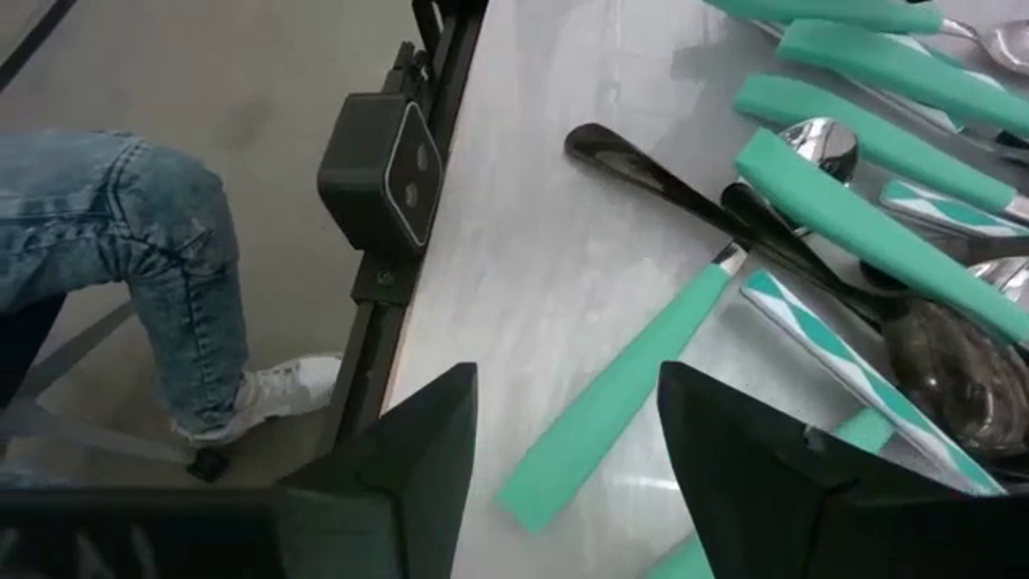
<question>What gripper opening do I need for the thick teal-green handle at column 558, row 464? Answer in a sentence.</question>
<answer>That'd be about 0.017 meters.</answer>
<question>So how far away from us is the teal handle at column 777, row 98 in this picture? Tell me briefly.</question>
<answer>Looks like 0.222 meters.</answer>
<question>What is the distance between the camera and the thick teal-green handle at column 558, row 464? Tell me briefly.</question>
<answer>Looks like 0.162 meters.</answer>
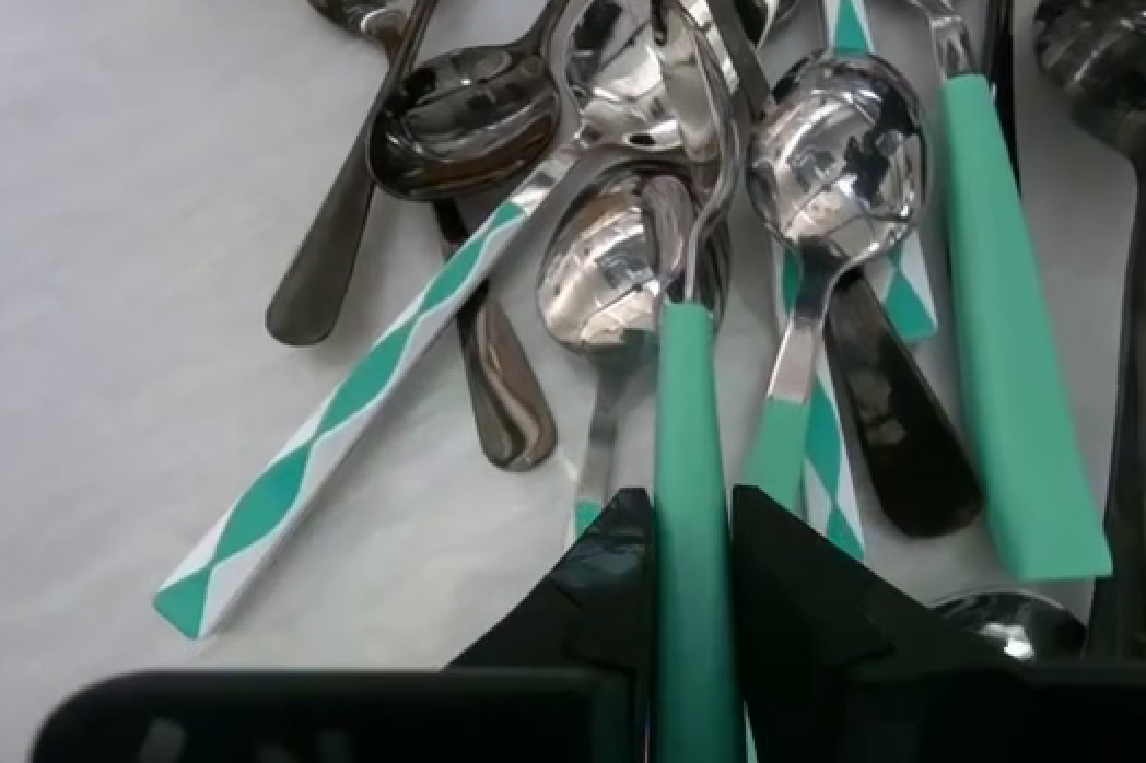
<question>What gripper opening do I need for the teal handle at column 1046, row 517? Answer in a sentence.</question>
<answer>That'd be about 0.017 meters.</answer>
<question>So how far away from us is the teal handle at column 1046, row 517 in this picture? Tell me briefly.</question>
<answer>Looks like 0.131 meters.</answer>
<question>What is the distance between the camera and the thick teal-green handle at column 696, row 753? Tell me briefly.</question>
<answer>Looks like 0.077 meters.</answer>
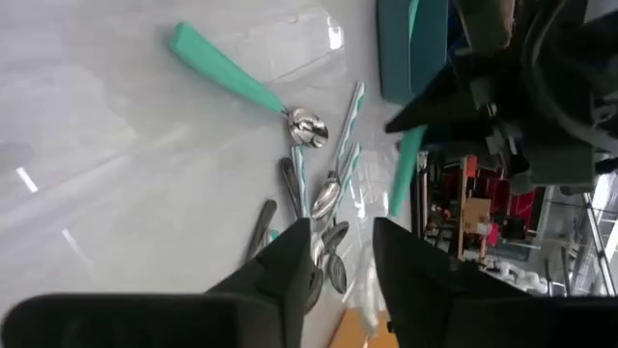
<question>What gripper opening do I need for the plain green handle at column 196, row 51? Answer in a sentence.</question>
<answer>That'd be about 0.019 meters.</answer>
<question>So how far away from us is the plain green handle at column 196, row 51 in this picture? Tell me briefly.</question>
<answer>Looks like 0.190 meters.</answer>
